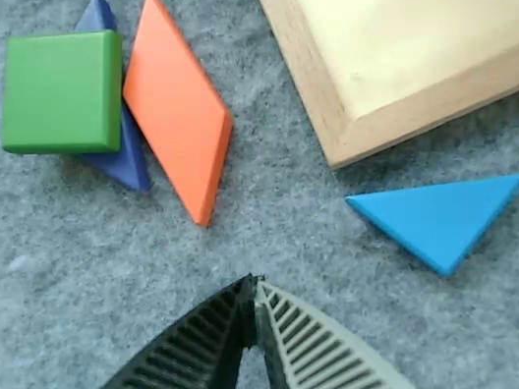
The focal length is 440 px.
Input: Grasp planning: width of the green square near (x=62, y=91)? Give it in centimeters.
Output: Just about 3.5 cm.
